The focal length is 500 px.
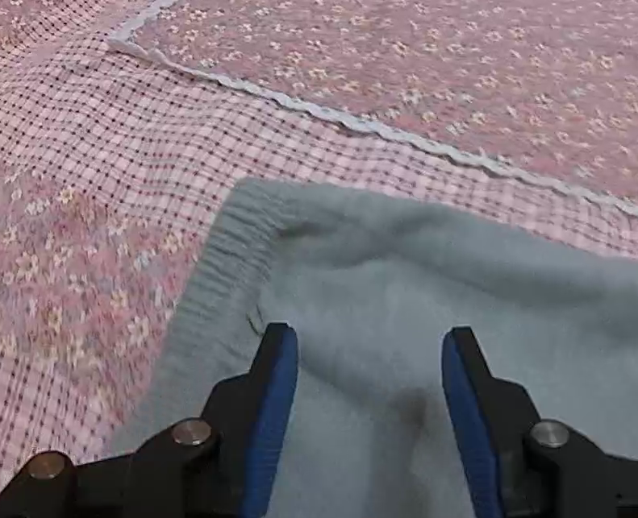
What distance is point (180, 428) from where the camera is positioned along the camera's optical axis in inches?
3.19

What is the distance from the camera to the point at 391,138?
0.715ft

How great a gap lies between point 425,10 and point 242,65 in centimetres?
13.3

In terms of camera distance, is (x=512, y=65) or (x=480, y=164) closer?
(x=480, y=164)

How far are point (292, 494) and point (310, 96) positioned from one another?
0.178 metres

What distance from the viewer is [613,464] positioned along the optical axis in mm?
71

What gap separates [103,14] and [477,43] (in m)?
0.244

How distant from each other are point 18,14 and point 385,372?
319 millimetres

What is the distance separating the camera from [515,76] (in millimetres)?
254

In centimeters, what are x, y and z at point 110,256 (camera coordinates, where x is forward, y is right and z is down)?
(19.2, -8.6, 0.0)

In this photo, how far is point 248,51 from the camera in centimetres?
25.3

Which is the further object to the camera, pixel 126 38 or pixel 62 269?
pixel 126 38

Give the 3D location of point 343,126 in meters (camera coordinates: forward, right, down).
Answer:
(0.223, 0.011, -0.061)

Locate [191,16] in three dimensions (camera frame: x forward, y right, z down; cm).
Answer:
(27.4, -8.2, -14.8)

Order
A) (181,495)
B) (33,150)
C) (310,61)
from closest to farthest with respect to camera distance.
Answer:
(181,495) < (33,150) < (310,61)

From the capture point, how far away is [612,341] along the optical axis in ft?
0.527

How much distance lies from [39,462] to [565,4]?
41.8cm

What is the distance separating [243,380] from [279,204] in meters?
0.092

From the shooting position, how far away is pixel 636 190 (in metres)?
0.208

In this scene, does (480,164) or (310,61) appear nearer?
(480,164)

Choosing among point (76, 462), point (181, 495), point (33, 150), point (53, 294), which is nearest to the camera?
point (181, 495)

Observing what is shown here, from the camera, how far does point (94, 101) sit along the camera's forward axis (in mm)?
230

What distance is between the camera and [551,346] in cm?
16.0
